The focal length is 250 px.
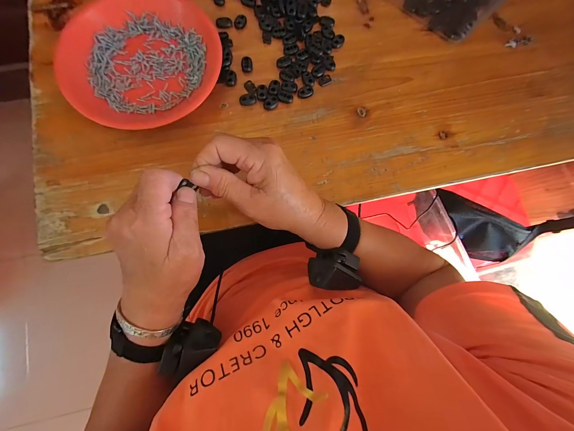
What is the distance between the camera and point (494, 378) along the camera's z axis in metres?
0.150

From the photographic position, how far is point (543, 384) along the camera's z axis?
0.473 ft

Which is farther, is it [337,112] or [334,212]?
[337,112]

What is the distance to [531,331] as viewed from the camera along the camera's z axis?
19.0 centimetres

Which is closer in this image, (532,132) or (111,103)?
(111,103)

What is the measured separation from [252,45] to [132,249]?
12.58 inches

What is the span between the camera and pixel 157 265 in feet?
0.601

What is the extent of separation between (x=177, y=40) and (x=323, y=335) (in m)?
0.401

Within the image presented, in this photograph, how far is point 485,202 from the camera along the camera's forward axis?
640mm

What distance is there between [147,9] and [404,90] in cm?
36.7

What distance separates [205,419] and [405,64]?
1.525 ft

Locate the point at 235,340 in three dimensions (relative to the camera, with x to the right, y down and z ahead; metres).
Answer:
(-0.047, 0.113, 0.226)

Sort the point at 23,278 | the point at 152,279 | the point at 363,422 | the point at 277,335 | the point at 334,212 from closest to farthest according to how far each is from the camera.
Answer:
the point at 363,422 < the point at 152,279 < the point at 277,335 < the point at 334,212 < the point at 23,278

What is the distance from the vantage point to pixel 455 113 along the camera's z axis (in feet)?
1.152

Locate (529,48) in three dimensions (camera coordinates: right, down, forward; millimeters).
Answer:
(362, -249, 372)

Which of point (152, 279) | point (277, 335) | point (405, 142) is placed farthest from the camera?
point (405, 142)

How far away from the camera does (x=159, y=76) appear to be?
0.328m

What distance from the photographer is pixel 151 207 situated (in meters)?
0.182

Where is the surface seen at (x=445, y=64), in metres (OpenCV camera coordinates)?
(0.229, -0.218, 0.360)

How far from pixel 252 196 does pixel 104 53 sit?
30.8cm

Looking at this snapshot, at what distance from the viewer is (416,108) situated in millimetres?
344

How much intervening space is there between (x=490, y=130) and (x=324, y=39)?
26.8 cm
